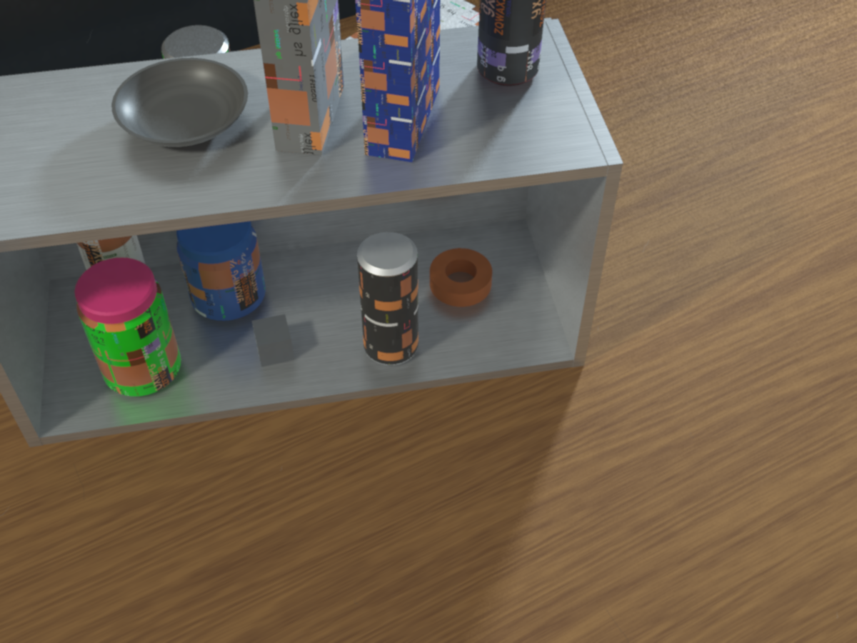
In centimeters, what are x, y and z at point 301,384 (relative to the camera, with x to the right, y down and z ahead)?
(-11.9, 5.9, 98.3)

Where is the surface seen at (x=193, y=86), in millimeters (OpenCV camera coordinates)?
(-195, -194, 864)

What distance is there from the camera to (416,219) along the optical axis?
1.096 meters

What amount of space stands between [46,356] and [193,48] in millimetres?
385

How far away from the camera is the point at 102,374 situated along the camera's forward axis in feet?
3.174

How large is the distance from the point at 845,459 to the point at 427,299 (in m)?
0.419

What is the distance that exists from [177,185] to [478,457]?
360 mm

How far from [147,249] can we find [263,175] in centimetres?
30.3

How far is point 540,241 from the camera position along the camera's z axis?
1068 mm

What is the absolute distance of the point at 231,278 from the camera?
98.3cm

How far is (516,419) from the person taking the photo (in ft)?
3.190

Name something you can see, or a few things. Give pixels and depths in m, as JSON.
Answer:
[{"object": "jar", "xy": [222, 269], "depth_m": 0.971}, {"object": "bowl", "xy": [180, 101], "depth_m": 0.855}]

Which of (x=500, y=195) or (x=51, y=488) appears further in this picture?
(x=500, y=195)

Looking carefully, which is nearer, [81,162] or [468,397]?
[81,162]

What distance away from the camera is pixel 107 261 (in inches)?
36.19

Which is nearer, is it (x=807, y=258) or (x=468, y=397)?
(x=468, y=397)

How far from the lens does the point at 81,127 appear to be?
0.840 metres

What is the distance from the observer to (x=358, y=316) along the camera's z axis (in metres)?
1.036
